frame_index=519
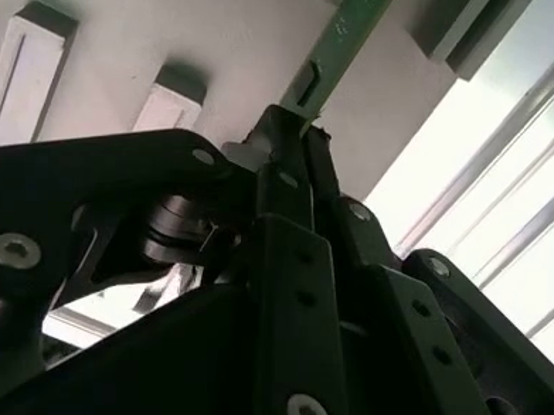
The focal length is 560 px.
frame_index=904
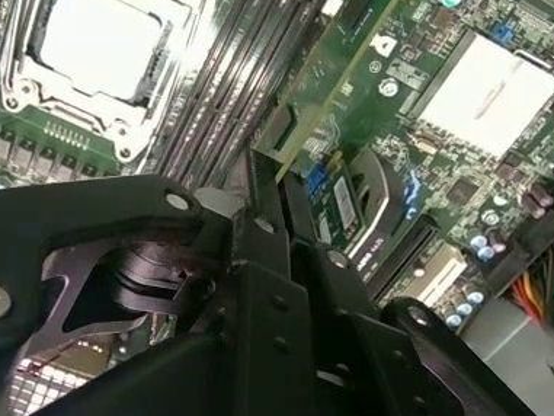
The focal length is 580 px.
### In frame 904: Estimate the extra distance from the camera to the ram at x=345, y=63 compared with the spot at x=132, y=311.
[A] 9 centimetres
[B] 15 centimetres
B

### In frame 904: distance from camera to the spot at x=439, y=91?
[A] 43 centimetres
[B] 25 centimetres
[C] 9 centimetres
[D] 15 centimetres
B

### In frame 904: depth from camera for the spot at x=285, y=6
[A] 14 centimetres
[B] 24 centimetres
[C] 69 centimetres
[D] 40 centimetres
B

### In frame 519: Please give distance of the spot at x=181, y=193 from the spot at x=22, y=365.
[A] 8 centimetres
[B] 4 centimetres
B

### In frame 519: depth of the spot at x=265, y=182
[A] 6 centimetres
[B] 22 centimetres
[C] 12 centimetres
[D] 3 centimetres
C

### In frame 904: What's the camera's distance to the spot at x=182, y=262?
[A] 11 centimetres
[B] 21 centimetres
A

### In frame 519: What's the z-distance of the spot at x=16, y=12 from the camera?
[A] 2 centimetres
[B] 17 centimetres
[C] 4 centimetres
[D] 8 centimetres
B

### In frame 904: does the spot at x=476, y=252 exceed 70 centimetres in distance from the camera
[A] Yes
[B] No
B

